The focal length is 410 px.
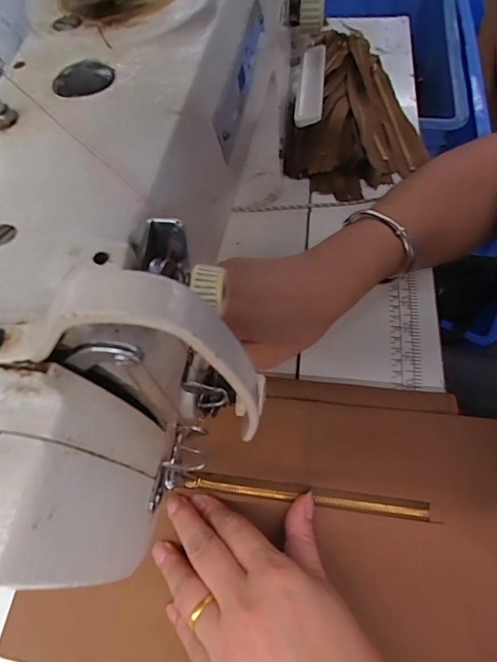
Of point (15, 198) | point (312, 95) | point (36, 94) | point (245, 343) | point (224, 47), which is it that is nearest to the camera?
point (15, 198)

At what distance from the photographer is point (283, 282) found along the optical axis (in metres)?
0.27

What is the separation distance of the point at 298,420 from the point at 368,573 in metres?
0.11

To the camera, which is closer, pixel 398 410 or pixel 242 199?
pixel 398 410

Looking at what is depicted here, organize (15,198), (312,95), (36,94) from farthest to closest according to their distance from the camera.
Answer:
(312,95)
(36,94)
(15,198)

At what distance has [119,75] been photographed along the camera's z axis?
0.474 feet

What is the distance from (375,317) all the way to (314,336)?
0.10 m

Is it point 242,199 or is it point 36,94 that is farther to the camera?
point 242,199

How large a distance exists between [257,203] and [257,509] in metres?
0.27

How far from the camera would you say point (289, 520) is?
261 millimetres

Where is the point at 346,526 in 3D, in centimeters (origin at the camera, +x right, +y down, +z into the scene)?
(6.5, 13.0, 27.2)

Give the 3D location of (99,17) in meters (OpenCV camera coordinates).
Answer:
(-0.059, -0.124, 0.161)

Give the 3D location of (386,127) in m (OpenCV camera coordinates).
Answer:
(0.152, -0.225, 0.452)

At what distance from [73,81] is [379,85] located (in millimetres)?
448

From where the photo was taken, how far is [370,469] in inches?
11.09

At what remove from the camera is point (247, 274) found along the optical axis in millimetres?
267

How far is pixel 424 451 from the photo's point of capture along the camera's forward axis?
283 mm

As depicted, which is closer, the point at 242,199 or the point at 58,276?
the point at 58,276

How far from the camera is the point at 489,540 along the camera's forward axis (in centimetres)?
26.0

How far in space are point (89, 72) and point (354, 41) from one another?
1.446ft

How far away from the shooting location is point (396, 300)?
34.9cm

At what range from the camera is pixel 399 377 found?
31.8 cm

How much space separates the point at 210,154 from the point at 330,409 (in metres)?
0.20
